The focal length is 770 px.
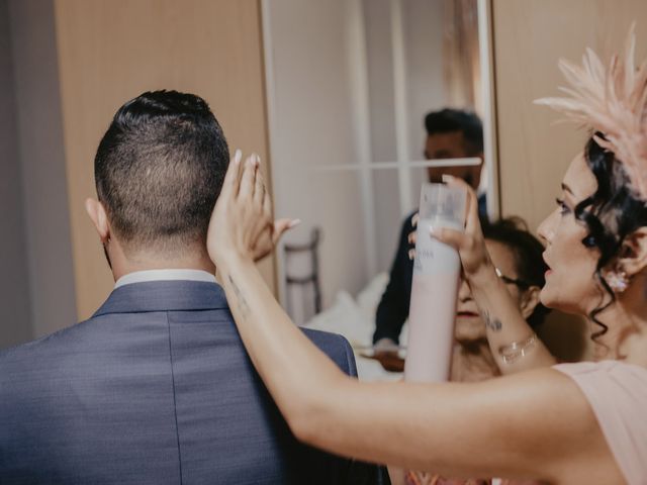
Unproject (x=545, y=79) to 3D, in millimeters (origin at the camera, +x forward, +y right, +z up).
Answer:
(1465, 420, 309)

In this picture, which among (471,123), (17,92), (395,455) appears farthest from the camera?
(17,92)

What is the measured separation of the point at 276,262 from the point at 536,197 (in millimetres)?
557

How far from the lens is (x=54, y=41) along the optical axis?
7.91 ft

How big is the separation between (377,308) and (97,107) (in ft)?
2.50

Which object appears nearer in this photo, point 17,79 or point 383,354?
point 383,354

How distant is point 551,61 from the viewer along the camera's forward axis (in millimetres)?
1460

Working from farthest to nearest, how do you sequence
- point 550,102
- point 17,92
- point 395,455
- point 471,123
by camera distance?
point 17,92 → point 471,123 → point 550,102 → point 395,455

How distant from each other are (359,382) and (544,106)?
2.69ft

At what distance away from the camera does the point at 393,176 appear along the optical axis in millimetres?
1573

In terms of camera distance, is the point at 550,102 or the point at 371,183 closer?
the point at 550,102

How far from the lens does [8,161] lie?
2525mm

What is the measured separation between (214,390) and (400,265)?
745mm

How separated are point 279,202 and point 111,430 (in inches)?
32.3

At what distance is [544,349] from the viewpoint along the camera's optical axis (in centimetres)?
126

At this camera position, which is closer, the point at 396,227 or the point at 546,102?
the point at 546,102

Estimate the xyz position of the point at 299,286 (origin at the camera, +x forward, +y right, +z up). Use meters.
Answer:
(1.66, -0.05, -0.09)

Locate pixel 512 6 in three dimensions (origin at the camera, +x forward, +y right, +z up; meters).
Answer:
(1.46, 0.36, 0.45)

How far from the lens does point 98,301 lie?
176 cm

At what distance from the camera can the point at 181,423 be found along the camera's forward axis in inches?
35.5

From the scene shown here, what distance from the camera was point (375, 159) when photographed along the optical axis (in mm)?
1585

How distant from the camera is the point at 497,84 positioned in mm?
1484

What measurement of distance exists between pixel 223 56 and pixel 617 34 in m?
0.79
